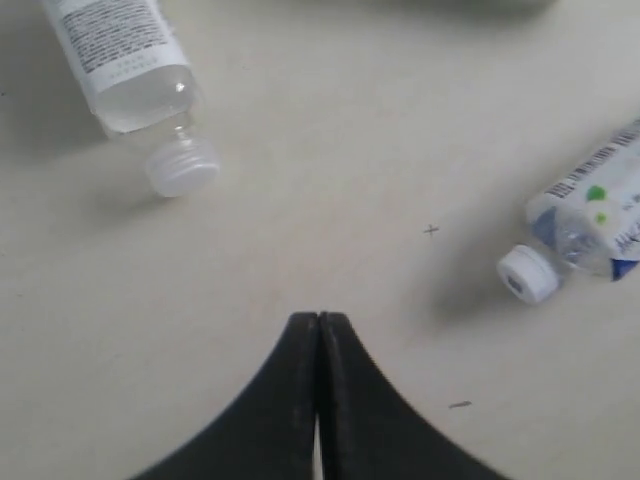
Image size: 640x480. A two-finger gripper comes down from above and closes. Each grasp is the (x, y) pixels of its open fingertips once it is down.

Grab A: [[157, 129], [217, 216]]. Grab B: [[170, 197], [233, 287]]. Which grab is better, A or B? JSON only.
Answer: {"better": "A", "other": "finger_hits_object"}

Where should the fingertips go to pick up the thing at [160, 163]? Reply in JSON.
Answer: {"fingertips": [[118, 203], [253, 141]]}

